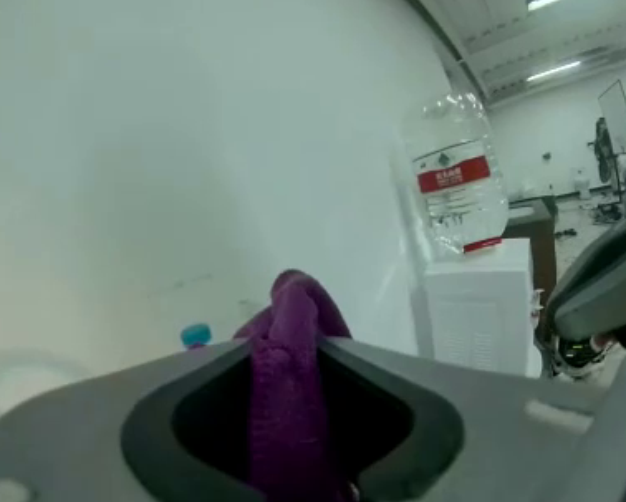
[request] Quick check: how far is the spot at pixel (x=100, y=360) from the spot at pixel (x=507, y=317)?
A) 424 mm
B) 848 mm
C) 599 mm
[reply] B) 848 mm
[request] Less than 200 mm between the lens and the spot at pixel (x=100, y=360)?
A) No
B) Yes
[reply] A) No
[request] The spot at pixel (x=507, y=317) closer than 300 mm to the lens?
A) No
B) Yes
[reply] A) No
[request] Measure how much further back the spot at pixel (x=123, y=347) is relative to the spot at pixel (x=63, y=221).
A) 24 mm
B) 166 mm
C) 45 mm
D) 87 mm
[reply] C) 45 mm
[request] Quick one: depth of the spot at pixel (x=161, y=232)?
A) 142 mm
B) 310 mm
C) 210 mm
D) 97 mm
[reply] B) 310 mm
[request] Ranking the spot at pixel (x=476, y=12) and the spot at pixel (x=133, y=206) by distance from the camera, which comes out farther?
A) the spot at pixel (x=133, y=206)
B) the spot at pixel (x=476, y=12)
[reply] B) the spot at pixel (x=476, y=12)
